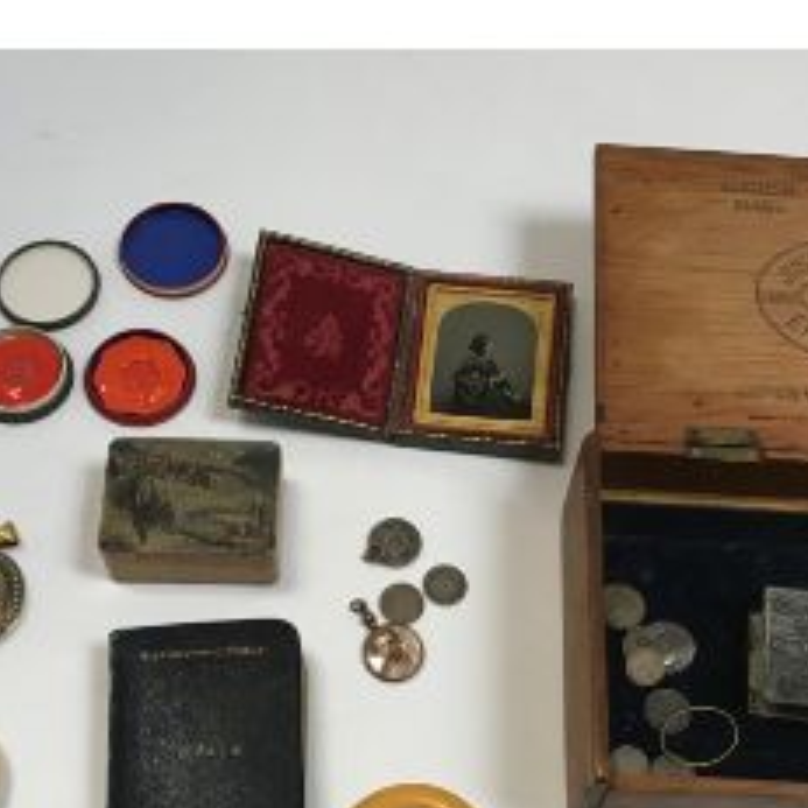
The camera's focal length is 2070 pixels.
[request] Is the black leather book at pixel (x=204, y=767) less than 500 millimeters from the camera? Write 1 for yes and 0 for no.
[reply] 0
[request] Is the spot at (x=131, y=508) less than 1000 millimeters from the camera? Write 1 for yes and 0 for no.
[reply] 1
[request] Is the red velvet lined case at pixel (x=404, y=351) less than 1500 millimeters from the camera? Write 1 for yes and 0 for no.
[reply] 1
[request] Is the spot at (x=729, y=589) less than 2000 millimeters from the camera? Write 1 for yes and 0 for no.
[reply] 1
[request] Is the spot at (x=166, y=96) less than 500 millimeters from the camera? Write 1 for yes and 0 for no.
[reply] 0
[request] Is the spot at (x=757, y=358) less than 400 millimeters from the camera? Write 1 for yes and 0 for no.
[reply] 0
